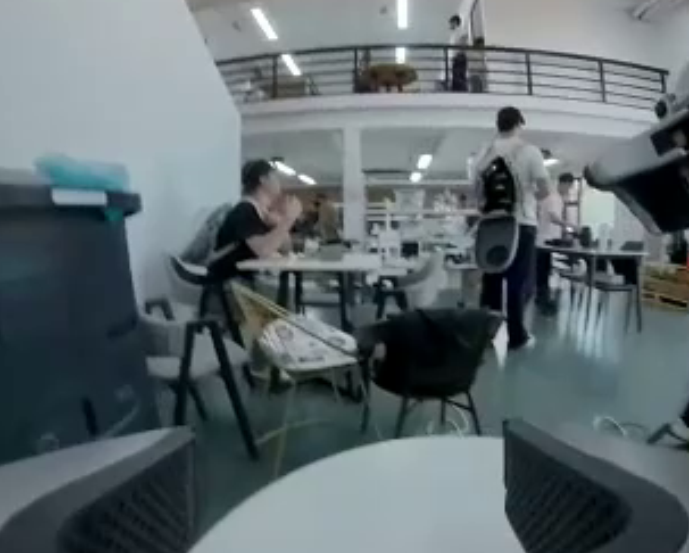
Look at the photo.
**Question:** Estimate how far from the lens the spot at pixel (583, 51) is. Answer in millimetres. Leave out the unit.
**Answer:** 4384

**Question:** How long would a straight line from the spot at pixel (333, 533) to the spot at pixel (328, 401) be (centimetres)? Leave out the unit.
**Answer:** 157.5

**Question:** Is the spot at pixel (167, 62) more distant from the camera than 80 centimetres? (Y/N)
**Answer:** Y

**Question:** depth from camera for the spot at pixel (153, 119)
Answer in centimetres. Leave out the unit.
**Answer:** 180.1

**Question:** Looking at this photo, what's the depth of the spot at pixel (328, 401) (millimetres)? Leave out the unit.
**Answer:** 1794

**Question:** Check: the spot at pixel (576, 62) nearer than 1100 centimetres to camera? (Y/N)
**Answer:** Y

